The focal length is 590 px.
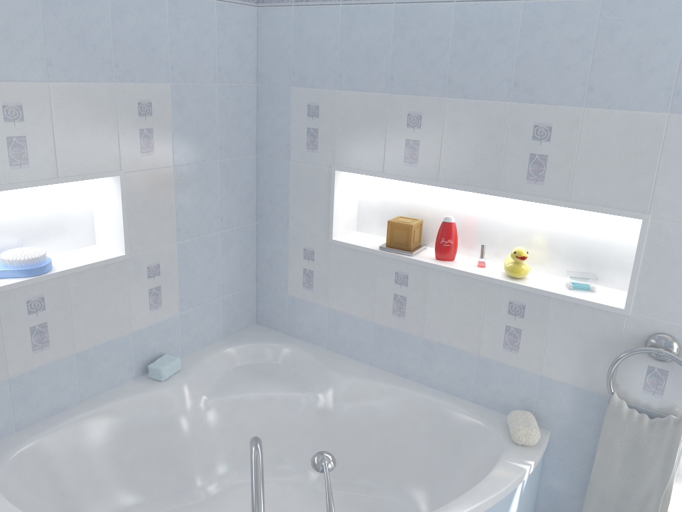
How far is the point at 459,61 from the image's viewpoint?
2177 mm

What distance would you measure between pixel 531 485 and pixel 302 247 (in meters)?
1.41

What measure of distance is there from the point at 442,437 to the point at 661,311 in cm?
98

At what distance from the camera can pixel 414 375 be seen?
2610 mm

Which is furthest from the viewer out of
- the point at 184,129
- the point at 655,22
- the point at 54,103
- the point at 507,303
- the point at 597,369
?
the point at 184,129

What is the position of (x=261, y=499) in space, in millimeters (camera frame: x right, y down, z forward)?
(-228, 697, 1691)

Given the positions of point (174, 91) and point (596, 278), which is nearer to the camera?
point (596, 278)

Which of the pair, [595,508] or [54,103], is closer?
[54,103]

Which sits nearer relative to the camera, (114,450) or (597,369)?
(597,369)

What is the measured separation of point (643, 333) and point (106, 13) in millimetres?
2171

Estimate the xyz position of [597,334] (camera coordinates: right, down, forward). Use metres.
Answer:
(0.91, 0.28, 2.11)

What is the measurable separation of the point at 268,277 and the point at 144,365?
0.75 metres

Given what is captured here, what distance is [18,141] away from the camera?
76.0 inches

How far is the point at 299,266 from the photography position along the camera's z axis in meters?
2.86

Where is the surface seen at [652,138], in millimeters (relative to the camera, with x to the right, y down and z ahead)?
(987, -372, 1871)

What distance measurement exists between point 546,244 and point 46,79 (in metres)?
1.91

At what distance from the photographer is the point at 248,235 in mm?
2934

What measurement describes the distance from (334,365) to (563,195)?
1.27 meters

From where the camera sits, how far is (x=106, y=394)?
2.40 meters

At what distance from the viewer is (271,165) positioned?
282 cm

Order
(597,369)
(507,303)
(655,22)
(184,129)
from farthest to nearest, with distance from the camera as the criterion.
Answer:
(184,129) → (507,303) → (597,369) → (655,22)

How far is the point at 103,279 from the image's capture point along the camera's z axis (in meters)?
2.30

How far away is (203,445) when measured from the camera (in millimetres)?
2513
